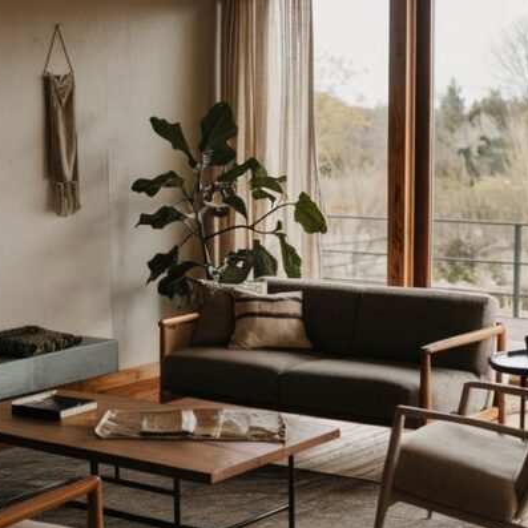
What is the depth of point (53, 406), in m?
4.89
